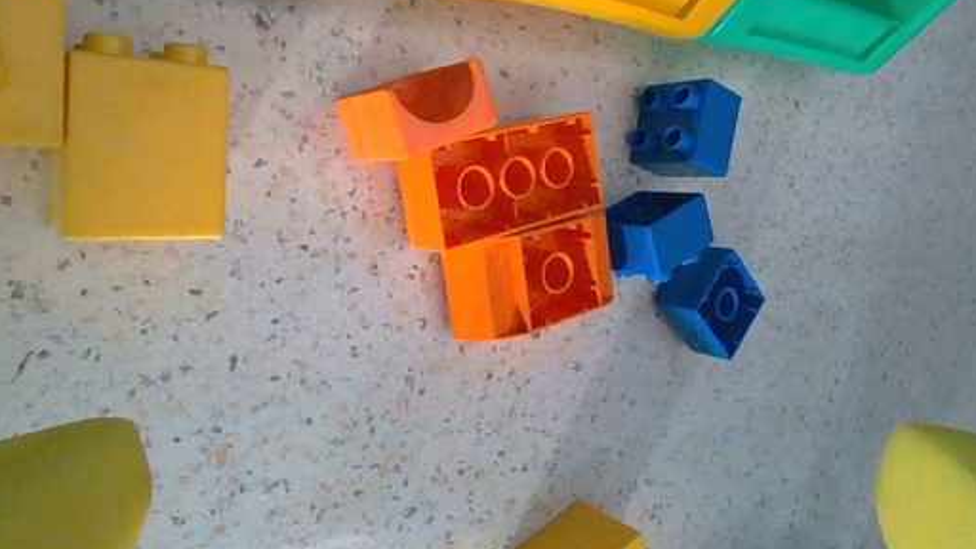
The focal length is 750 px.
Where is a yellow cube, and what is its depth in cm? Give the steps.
Pixel: (142, 174)
Opposite edges: (138, 238), (147, 57)
Apparent span = √((147 − 138)² + (238 − 57)²) = 181 px
Real span ≈ 3.8 cm
Depth = focal length × real span / apparent span = 750 × 3.8 / 181 = 15.7 cm
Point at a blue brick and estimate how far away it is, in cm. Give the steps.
Pixel: (710, 302)
Opposite edges: (681, 337), (747, 271)
Apparent span = √((747 − 681)² + (337 − 271)²) = 93 px
Real span ≈ 3.7 cm
Depth = focal length × real span / apparent span = 750 × 3.7 / 93 = 29.8 cm
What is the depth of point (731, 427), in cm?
32.7
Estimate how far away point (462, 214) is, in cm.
21.5
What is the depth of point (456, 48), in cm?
23.7
